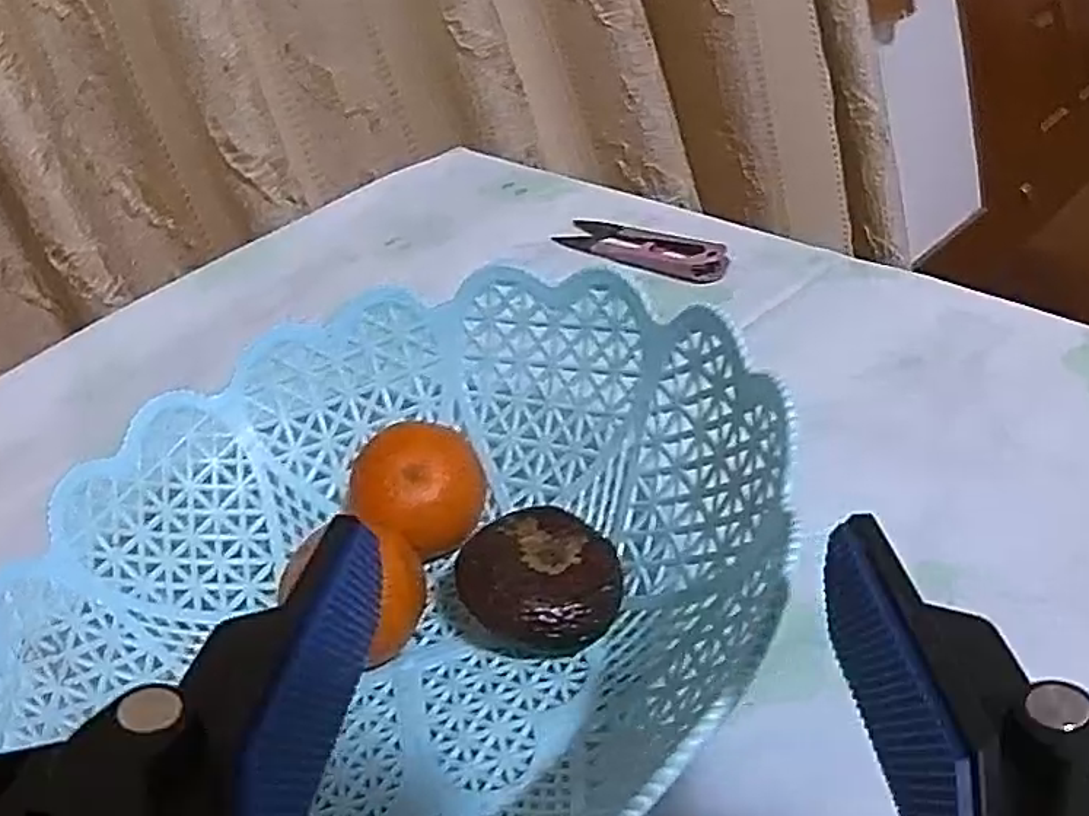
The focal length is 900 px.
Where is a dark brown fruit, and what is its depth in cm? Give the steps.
Position in the image: (535, 579)
Endpoints: (454, 580), (623, 580)
Apparent size = 623 - 454 = 169 px
True size: about 4.0 cm
Depth = focal length * true size / apparent size = 900 * 4.0 / 169 = 21.3 cm
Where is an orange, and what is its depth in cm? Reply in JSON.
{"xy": [414, 481], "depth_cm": 23.0}
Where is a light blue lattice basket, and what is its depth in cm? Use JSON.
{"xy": [478, 777], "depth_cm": 18.0}
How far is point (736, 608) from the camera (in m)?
0.17
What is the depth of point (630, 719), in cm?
17.5
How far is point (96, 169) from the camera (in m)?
0.67
